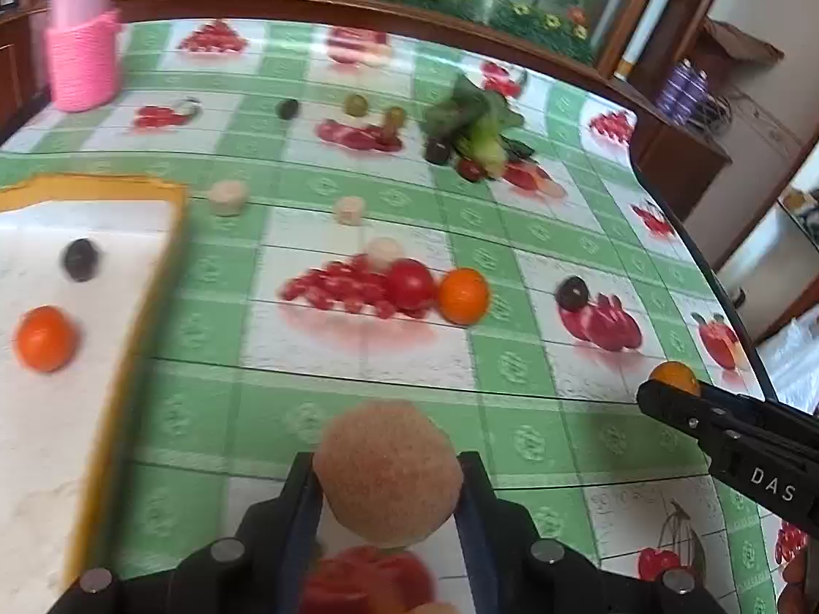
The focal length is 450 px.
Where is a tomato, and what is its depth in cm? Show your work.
Location: (410, 284)
Endpoints: (410, 258), (410, 310)
Size in pixels = 310 − 258 = 52 px
True size ≈ 3.1 cm
Depth = focal length × true size / size in pixels = 450 × 3.1 / 52 = 26.8 cm
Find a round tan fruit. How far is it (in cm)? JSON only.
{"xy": [386, 472], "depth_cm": 10.0}
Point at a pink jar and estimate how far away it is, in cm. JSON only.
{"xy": [81, 42], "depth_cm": 28.1}
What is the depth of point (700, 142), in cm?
113.7
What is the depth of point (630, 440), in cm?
26.5
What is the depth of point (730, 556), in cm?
22.6
